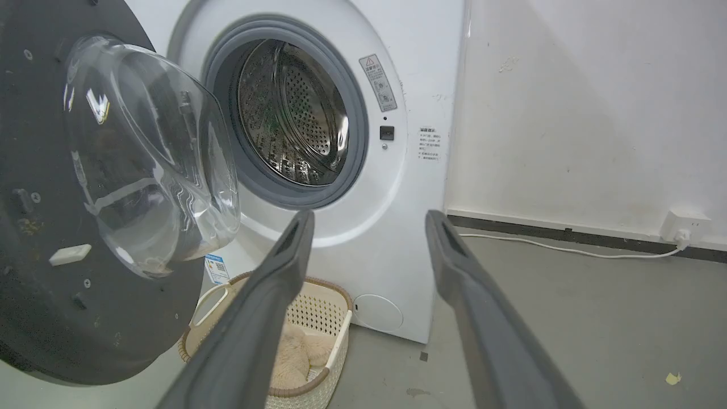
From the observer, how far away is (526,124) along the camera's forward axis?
2.693ft

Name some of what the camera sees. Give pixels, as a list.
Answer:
- wall socket (684, 222)

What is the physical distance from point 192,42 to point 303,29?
0.228 metres

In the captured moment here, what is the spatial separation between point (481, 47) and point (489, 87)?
0.113m

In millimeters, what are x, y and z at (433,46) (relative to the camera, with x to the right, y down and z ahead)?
(88, -191, 344)

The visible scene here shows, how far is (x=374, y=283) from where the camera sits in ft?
1.859

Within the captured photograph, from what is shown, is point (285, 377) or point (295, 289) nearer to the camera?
point (295, 289)

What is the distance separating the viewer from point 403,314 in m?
0.582

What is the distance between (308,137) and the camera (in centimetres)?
83.9

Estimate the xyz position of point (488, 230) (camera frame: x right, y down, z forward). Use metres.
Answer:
(0.460, 0.109, 1.012)

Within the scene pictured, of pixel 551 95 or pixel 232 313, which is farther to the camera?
pixel 551 95

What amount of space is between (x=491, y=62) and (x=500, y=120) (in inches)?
6.61

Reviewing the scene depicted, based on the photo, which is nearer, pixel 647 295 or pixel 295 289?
pixel 295 289

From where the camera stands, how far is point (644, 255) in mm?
837

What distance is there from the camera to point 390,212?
47.5cm

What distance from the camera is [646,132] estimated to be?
726mm

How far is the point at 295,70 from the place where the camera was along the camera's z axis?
0.712 m

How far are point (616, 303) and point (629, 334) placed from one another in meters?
0.101
